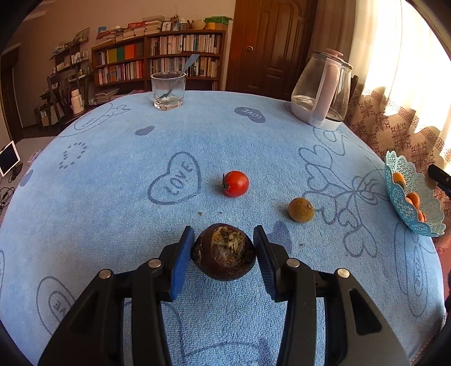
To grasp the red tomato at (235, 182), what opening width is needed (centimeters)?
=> Approximately 2.7 cm.
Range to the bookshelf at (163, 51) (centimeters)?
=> Approximately 131.7 cm.
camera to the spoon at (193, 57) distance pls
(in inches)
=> Approximately 10.0 in.
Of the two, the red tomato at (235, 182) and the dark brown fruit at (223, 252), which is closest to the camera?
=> The dark brown fruit.
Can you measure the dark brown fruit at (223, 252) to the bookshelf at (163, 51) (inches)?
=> Approximately 78.0 in.
